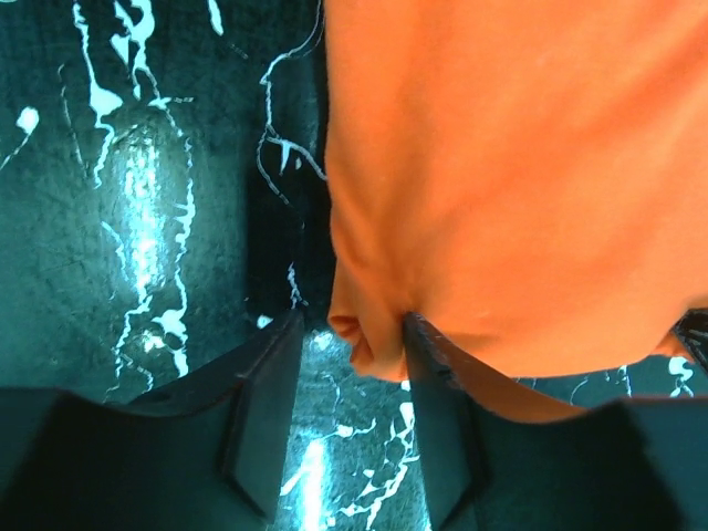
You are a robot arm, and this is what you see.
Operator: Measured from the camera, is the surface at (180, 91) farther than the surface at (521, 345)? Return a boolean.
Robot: false
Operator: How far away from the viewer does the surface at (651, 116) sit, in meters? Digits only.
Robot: 0.139
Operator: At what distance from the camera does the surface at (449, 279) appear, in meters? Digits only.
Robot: 0.141
